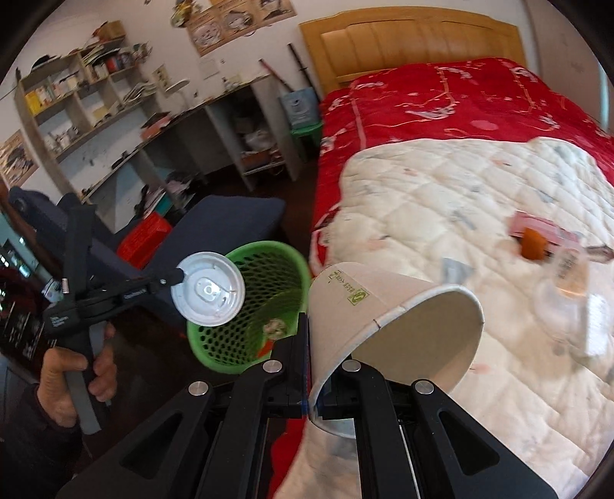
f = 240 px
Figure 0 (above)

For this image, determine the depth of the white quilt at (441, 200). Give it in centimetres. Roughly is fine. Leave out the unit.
30
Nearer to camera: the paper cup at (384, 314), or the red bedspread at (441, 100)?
paper cup
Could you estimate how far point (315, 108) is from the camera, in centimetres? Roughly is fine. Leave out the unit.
143
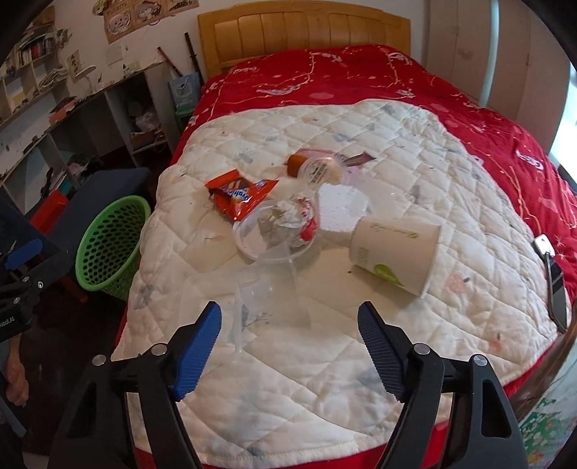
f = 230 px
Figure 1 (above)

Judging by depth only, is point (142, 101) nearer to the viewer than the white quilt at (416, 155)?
no
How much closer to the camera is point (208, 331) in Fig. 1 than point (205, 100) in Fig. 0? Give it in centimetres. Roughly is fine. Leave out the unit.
140
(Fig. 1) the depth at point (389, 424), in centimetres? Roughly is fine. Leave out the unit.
12
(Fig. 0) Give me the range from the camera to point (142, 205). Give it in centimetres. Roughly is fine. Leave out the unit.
151
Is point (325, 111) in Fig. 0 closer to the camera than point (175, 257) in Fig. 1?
no
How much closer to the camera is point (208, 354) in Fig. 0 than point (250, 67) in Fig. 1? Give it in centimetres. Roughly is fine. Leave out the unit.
80
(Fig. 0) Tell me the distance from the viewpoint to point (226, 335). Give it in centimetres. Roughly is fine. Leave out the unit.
50
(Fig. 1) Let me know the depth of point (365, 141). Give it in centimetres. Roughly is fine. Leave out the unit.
44
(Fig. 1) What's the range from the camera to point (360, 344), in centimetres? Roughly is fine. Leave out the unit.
18
